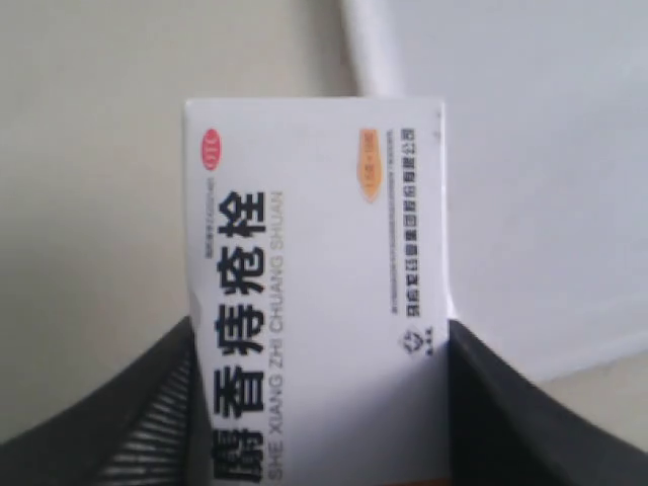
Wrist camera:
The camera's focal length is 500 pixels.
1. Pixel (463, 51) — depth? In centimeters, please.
Roughly 19.9 cm.
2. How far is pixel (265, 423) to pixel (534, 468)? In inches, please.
Roughly 1.4 in.
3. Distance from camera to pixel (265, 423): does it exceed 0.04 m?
Yes.
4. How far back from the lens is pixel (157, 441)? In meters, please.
Roughly 0.079 m.
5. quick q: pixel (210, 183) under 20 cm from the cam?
Yes.
